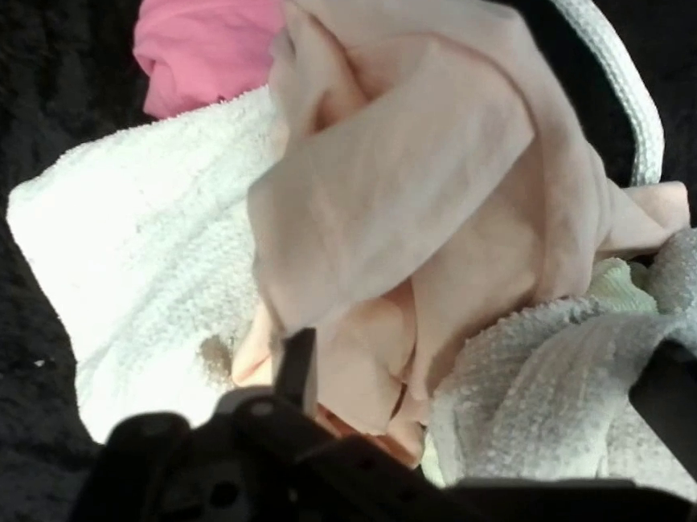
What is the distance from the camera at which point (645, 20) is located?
11.49 inches

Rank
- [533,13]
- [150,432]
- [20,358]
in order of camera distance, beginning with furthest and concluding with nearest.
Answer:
[20,358] → [533,13] → [150,432]

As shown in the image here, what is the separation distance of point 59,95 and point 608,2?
0.914ft

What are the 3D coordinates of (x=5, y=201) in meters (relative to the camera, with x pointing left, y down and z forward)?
(0.182, -0.032, 0.319)

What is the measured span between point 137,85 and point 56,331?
149 mm

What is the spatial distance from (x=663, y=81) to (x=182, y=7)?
237 mm

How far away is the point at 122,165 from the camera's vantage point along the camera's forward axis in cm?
25.6

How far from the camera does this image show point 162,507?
9.3cm

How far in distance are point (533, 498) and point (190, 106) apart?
21.5 cm

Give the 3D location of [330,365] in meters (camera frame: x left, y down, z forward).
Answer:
(0.006, 0.033, 0.187)

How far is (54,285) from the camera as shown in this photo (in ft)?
0.895

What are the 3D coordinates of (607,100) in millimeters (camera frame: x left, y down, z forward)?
(-134, -83, 302)

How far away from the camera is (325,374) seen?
7.36 inches

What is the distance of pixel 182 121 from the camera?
0.812 feet

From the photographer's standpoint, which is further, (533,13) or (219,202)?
(533,13)

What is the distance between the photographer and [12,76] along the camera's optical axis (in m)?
0.301

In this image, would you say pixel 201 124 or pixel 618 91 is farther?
pixel 618 91

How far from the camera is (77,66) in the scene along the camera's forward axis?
11.79 inches

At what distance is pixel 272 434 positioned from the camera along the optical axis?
106 millimetres

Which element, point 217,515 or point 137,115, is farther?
point 137,115

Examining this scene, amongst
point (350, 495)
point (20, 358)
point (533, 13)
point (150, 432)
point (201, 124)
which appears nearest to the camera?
point (350, 495)

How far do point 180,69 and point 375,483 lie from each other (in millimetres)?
207
